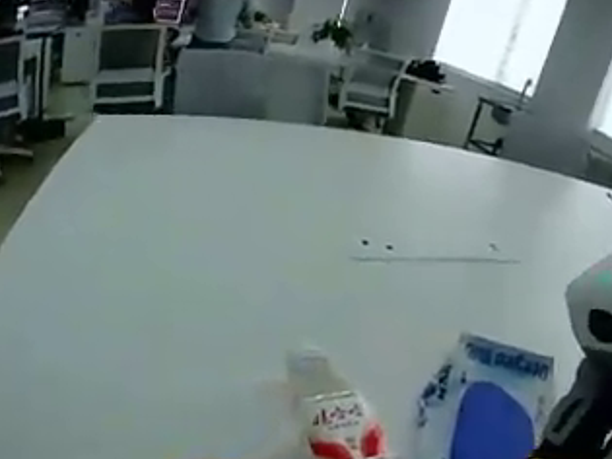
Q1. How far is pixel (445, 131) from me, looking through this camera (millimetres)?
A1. 3466 mm

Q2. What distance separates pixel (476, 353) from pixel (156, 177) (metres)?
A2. 0.517 m

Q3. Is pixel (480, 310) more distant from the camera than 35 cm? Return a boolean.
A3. True

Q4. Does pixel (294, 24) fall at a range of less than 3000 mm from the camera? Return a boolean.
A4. False

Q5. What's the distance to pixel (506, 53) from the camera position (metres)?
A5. 3.249 m

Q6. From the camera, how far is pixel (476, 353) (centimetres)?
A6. 35.5 cm

